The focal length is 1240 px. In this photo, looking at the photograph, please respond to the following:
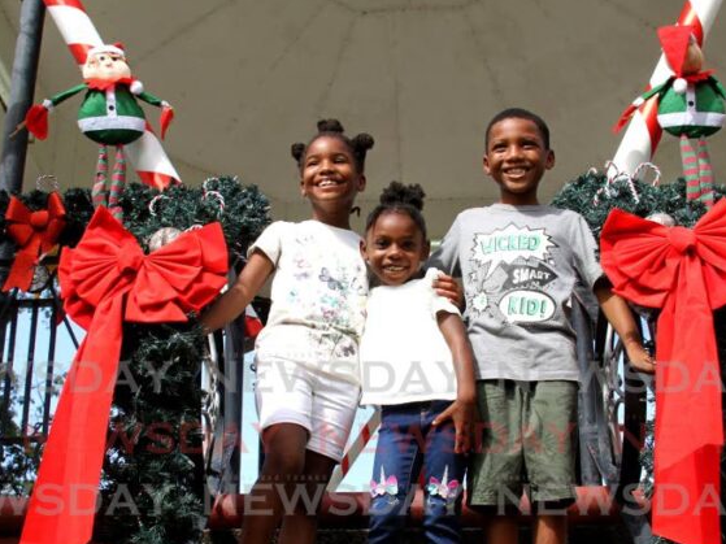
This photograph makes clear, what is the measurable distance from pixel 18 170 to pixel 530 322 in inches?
112

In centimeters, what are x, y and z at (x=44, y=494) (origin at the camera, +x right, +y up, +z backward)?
(-71, -49, -275)

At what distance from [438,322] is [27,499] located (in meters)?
1.33

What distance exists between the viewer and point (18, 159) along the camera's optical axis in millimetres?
5288

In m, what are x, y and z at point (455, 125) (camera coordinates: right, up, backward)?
(0.76, 1.20, -10.18)

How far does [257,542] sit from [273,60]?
7331 millimetres

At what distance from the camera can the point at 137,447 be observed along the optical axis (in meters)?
2.76

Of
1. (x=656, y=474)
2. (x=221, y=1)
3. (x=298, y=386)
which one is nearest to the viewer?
(x=656, y=474)

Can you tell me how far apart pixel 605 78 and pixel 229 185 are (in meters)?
7.21

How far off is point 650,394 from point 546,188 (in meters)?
7.27

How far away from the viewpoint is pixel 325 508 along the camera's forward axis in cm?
350

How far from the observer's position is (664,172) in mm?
9711

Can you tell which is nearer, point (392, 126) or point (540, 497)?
point (540, 497)

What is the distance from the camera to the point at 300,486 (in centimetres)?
312

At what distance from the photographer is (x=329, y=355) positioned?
3246 millimetres

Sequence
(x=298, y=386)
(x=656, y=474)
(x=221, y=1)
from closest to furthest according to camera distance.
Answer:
1. (x=656, y=474)
2. (x=298, y=386)
3. (x=221, y=1)

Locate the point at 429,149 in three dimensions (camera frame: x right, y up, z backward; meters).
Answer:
(0.55, 1.01, -10.28)

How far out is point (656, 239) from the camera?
114 inches

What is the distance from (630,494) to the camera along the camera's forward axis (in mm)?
3293

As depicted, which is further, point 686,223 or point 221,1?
point 221,1

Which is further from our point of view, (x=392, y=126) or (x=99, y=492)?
(x=392, y=126)

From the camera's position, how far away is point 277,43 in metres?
9.91

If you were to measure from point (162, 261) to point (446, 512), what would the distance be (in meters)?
0.94
